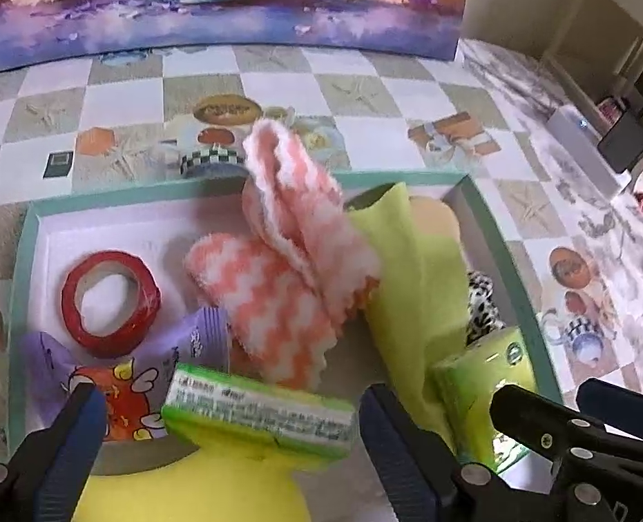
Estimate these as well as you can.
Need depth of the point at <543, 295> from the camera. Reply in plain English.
29.2cm from the camera.
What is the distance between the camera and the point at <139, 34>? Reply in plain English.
The point at <139, 34> sits about 32.2cm away.
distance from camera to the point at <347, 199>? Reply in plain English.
It's about 27.5cm away.
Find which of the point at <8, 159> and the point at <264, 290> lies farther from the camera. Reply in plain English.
The point at <8, 159> is more distant.
